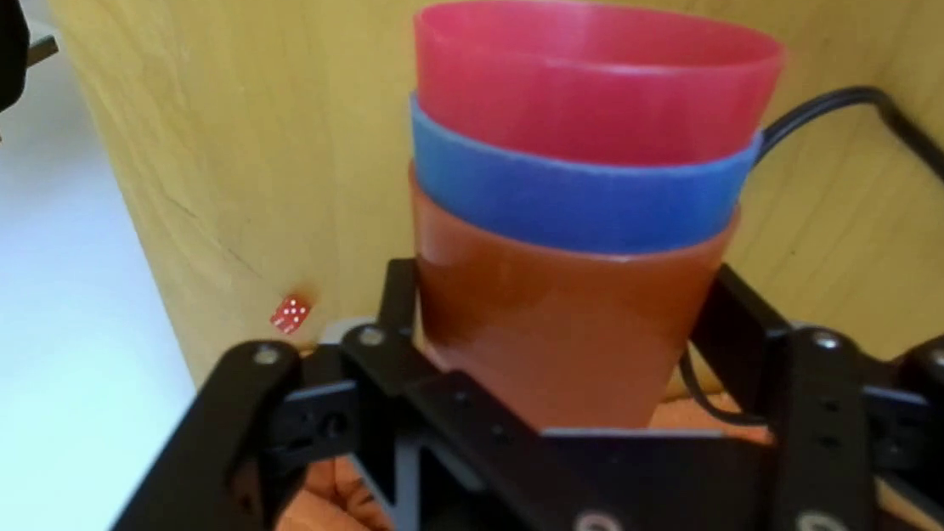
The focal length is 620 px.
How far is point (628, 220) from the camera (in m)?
0.112
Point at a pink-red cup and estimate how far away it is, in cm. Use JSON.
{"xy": [579, 110], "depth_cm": 10.3}
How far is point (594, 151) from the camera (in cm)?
10.6
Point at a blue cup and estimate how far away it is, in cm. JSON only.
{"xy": [579, 200], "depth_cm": 11.1}
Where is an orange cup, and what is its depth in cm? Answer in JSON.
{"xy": [562, 327], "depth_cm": 12.7}
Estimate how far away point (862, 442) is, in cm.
8.6
